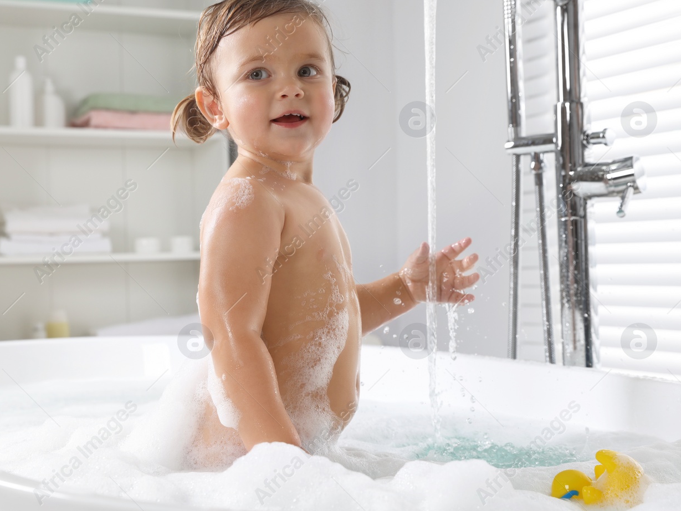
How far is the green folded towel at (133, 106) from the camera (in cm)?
227.0
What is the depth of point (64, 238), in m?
2.131
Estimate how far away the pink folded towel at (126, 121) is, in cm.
225.2
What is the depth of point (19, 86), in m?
2.195
